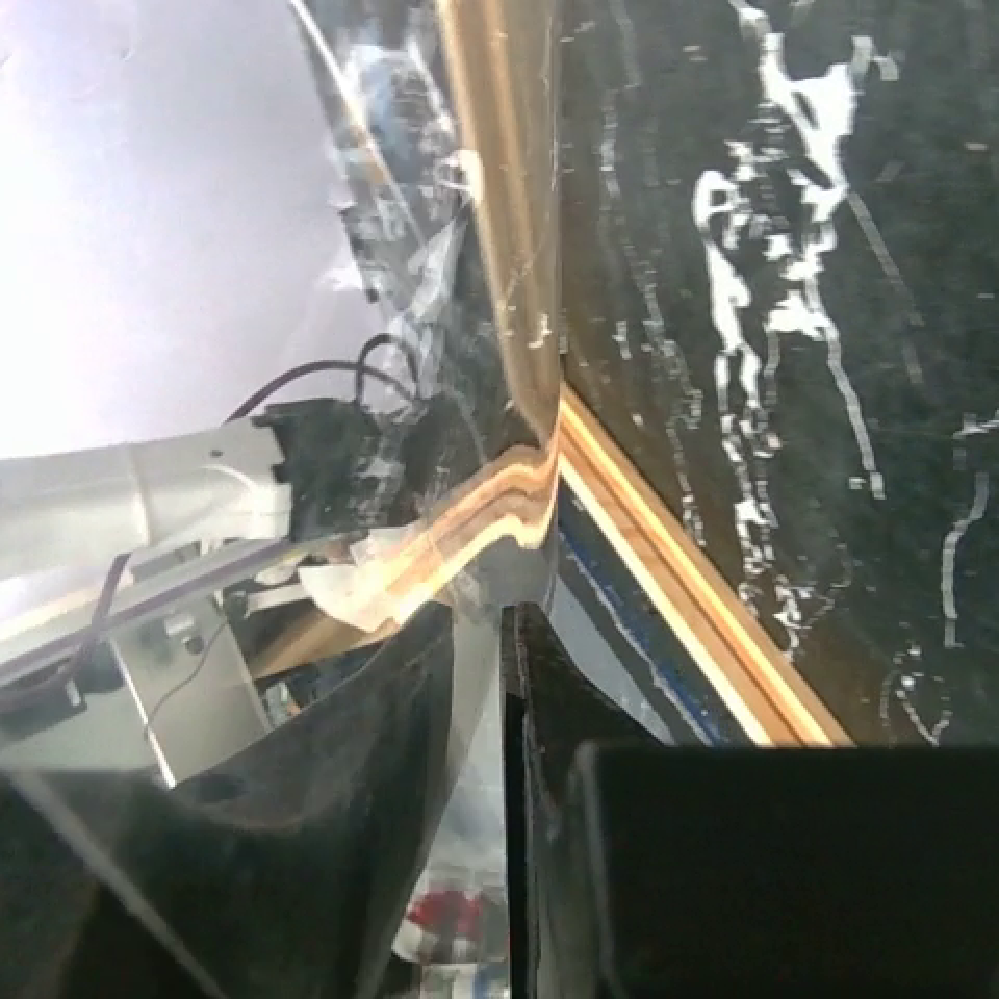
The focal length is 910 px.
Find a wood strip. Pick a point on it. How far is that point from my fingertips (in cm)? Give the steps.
Where the fingertips would meet: pixel (469, 616), depth ≈ 14.9 cm
Wood strip: pixel (783, 712), depth ≈ 30.4 cm
Ahead = object depth - fingertip depth = 30.4 - 14.9 = 15.5 cm
Right of the fingertips ≈ 9.8 cm
Down from the fingertips ≈ 5.1 cm
Total distance = sqrt(ahead^2 + right^2 + down^2) = sqrt(15.5^2 + 9.8^2 + 5.1^2) = 19.0 cm
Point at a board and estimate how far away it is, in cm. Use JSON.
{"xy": [979, 240], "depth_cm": 15.4}
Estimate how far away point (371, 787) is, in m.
0.08
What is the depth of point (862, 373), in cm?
20.1
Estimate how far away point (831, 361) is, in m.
0.21
